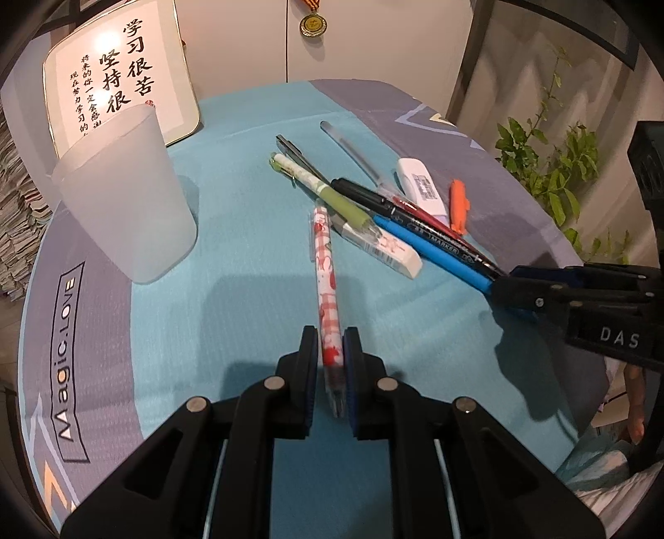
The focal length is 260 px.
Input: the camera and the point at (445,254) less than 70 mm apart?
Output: No
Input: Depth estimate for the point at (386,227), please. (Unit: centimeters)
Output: Around 16.3 cm
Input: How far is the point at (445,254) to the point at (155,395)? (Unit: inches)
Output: Around 7.7 in
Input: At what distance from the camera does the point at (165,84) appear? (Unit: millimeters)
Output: Around 189 mm
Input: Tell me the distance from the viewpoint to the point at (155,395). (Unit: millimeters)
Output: Around 101 mm
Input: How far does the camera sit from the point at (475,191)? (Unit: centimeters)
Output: Around 21.3 cm
